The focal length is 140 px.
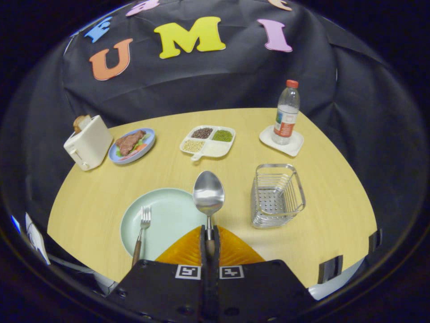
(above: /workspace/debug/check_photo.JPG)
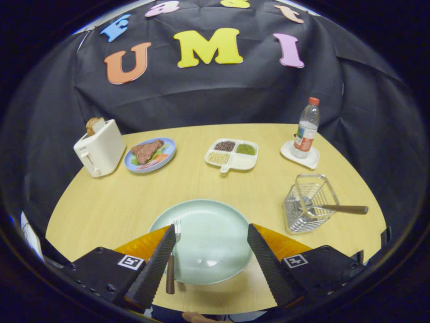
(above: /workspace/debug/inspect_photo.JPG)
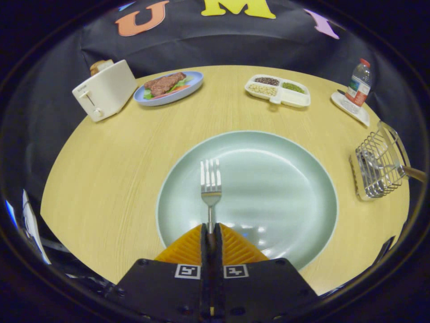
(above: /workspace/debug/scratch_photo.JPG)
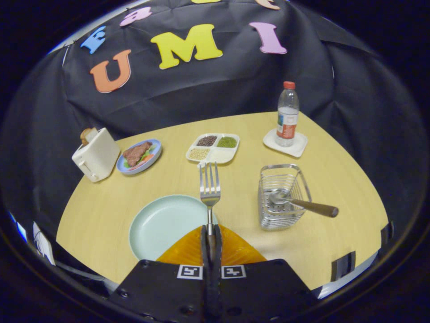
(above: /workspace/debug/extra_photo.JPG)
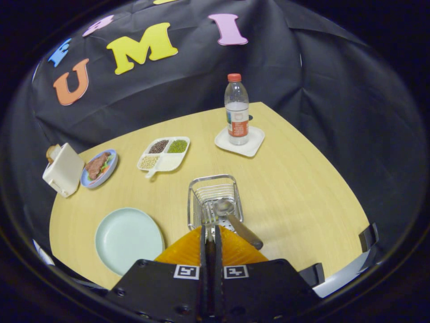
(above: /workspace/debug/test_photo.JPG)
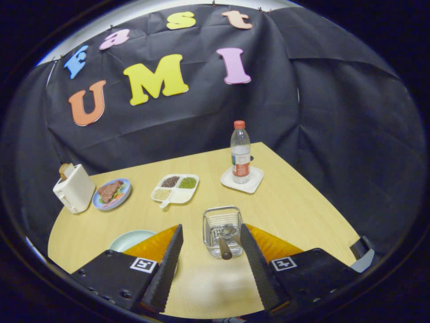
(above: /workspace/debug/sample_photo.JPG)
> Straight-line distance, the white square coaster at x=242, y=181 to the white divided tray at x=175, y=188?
23.0 centimeters or so.
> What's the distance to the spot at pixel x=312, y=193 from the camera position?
Around 37.8 centimeters.
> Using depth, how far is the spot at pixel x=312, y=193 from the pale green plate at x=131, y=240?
Looks like 55.7 centimeters.
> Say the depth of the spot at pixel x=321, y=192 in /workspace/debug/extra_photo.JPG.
The camera is 26.7 centimeters from the spot at pixel x=321, y=192 in /workspace/debug/extra_photo.JPG.
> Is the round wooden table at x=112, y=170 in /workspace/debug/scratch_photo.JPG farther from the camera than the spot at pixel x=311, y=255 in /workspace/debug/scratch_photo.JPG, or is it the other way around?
It would be the round wooden table at x=112, y=170 in /workspace/debug/scratch_photo.JPG.
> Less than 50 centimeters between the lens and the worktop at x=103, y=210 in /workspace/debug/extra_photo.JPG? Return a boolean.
True
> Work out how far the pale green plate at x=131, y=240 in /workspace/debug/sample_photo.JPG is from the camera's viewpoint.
Around 27.3 centimeters.
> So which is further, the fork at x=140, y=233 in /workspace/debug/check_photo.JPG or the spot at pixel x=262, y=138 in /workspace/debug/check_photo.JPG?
It would be the spot at pixel x=262, y=138 in /workspace/debug/check_photo.JPG.
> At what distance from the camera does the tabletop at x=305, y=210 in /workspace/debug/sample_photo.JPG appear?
The depth is 32.4 centimeters.
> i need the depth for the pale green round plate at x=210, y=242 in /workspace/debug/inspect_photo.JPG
22.6 centimeters from the camera.
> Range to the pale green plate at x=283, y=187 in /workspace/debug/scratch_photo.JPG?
Roughly 15.8 centimeters.
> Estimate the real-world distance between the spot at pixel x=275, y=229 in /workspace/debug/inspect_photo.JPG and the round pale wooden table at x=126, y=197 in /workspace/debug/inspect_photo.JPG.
Approximately 37.5 centimeters.
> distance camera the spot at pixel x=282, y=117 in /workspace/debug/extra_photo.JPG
About 36.3 centimeters from the camera.
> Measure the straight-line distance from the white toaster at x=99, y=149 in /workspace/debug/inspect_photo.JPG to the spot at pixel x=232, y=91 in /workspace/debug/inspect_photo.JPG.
Around 69.4 centimeters.
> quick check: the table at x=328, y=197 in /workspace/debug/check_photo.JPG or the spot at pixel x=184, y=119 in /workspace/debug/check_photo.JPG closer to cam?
That would be the table at x=328, y=197 in /workspace/debug/check_photo.JPG.
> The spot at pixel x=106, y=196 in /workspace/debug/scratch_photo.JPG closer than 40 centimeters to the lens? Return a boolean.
True
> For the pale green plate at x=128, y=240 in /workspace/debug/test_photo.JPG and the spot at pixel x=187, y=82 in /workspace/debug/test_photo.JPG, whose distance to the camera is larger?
The spot at pixel x=187, y=82 in /workspace/debug/test_photo.JPG, by depth.
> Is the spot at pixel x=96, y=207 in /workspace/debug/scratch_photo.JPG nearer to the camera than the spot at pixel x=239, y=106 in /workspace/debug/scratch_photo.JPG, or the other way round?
I'd say the spot at pixel x=96, y=207 in /workspace/debug/scratch_photo.JPG.
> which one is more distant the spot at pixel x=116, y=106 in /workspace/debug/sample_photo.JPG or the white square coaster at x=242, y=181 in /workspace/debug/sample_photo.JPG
That would be the spot at pixel x=116, y=106 in /workspace/debug/sample_photo.JPG.
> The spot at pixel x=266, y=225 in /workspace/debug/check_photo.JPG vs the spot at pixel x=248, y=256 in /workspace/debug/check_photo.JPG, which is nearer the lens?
Pretty sure it's the spot at pixel x=248, y=256 in /workspace/debug/check_photo.JPG.
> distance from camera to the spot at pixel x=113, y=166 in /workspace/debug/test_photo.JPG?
41.2 centimeters or so.
